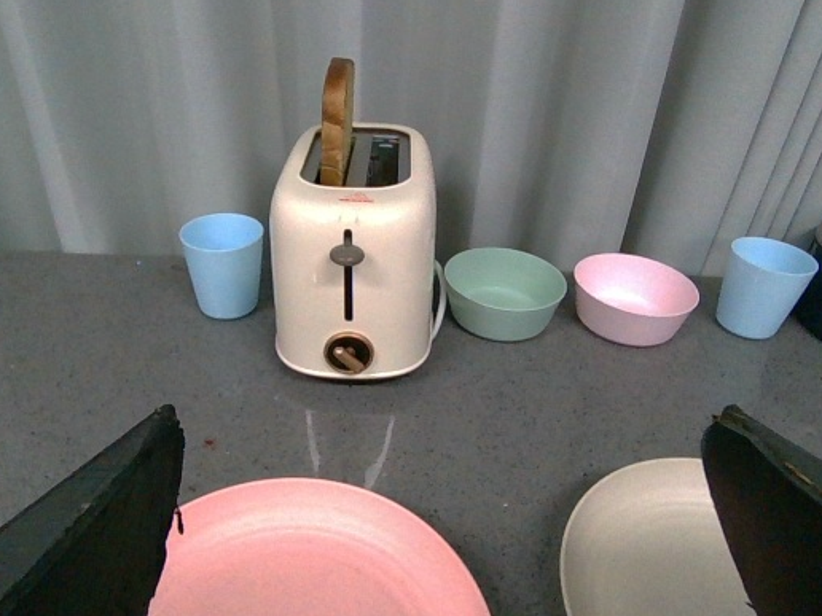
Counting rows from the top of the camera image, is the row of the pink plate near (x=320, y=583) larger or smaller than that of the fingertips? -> larger
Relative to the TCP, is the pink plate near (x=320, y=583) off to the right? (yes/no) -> no
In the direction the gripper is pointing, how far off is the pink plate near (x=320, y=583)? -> 171 millimeters
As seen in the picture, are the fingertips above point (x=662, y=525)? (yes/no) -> yes
